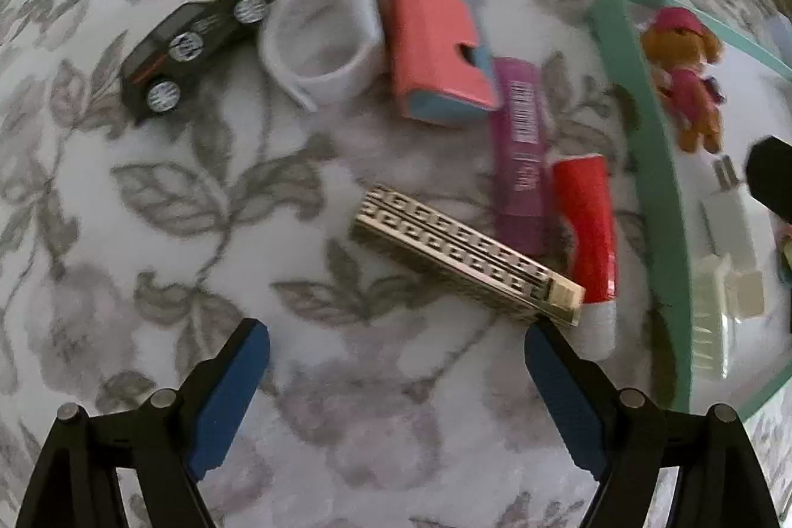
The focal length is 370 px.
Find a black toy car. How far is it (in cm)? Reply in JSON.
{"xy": [161, 72], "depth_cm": 9.7}
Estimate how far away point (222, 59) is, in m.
0.13
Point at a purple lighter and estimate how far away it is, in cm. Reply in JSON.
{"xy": [517, 122], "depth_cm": 12.7}
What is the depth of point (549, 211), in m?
0.12
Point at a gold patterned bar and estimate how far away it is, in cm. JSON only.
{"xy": [414, 231], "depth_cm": 10.7}
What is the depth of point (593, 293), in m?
0.11
